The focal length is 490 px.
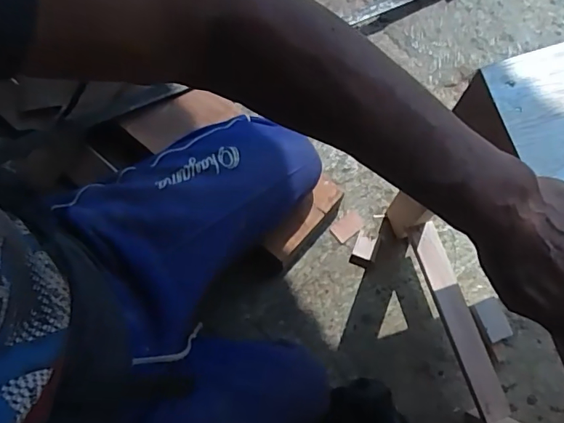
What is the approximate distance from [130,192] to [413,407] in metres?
0.538

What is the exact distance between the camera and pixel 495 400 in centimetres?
65.7

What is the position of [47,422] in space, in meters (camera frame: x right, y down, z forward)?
(-0.188, 0.170, 0.406)

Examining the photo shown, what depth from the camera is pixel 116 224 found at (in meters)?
0.562

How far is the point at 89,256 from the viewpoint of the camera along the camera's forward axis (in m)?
0.544

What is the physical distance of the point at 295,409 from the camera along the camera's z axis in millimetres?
640

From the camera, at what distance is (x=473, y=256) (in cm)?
80.7

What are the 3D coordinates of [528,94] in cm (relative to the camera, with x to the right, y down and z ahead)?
(19.0, -9.1, 36.5)

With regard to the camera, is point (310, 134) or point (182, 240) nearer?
point (310, 134)

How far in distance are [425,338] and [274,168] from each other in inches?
15.14

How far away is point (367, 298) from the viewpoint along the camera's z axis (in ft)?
2.627

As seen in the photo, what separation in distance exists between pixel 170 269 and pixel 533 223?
0.397 m

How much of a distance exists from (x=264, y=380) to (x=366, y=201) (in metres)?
0.356

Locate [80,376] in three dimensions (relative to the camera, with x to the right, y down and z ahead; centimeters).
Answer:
(-17.1, 14.1, 42.7)

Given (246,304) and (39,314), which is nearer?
(39,314)

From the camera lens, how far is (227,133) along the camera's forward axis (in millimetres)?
661

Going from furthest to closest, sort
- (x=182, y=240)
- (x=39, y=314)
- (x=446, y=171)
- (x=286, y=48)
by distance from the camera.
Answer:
(x=182, y=240) → (x=39, y=314) → (x=446, y=171) → (x=286, y=48)

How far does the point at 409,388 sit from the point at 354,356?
0.100 meters

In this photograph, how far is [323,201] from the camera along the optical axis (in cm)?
77.8

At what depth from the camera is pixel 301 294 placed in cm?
80.6

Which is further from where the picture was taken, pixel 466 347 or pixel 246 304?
pixel 246 304

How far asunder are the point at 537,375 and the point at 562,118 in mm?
558

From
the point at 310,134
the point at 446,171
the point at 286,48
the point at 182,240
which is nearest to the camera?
the point at 286,48
